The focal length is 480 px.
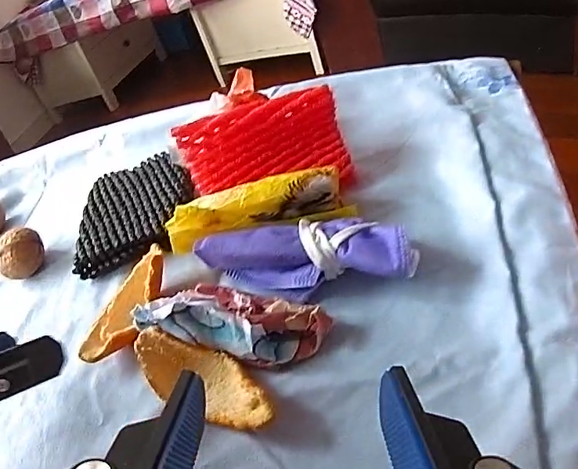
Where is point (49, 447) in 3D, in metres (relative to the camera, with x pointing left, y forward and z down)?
(0.119, 0.200, 0.103)

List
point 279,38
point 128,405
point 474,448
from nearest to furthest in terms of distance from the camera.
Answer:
1. point 474,448
2. point 128,405
3. point 279,38

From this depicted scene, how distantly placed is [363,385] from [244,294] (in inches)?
2.78

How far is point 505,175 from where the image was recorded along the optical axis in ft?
0.756

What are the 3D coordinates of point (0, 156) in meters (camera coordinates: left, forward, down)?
(0.690, 0.998, -0.194)

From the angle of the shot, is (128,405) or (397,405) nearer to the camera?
(397,405)

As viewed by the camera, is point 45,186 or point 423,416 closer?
point 423,416

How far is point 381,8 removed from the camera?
1.161 meters

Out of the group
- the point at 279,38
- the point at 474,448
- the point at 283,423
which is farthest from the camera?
the point at 279,38

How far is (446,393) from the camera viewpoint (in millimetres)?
167

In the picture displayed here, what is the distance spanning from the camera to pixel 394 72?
0.318 metres

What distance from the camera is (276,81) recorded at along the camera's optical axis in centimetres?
152.6

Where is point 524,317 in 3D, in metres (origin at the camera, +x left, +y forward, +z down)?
(-0.094, 0.174, 0.032)

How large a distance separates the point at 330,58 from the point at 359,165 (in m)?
1.181

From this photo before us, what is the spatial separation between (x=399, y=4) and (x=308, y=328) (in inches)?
45.98

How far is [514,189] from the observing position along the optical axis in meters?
0.221

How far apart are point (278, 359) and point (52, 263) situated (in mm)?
197

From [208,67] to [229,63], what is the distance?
0.718 ft

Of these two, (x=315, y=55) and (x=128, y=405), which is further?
(x=315, y=55)

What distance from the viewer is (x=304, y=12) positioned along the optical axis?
1.231 metres

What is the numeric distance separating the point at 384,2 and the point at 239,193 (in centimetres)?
110.7

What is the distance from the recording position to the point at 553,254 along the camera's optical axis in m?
0.188

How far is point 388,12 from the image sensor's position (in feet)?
3.830
